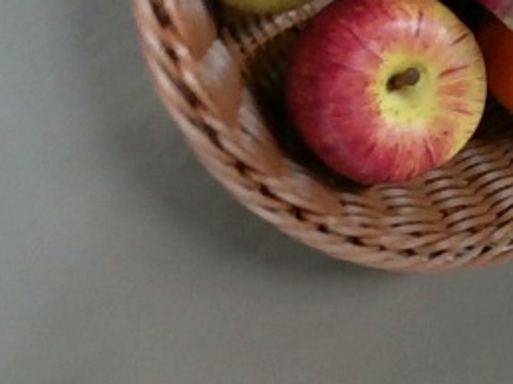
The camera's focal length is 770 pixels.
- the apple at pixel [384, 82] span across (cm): 6.8
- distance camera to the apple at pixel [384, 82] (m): 0.269
